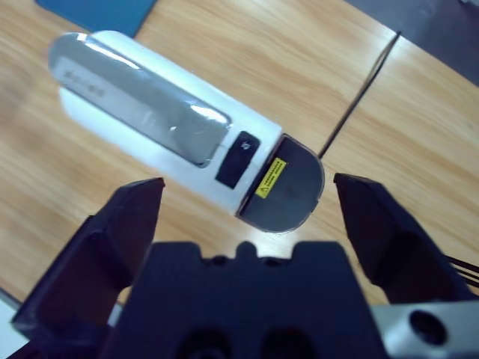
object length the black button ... 4.7 cm.
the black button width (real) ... 2.0 cm.
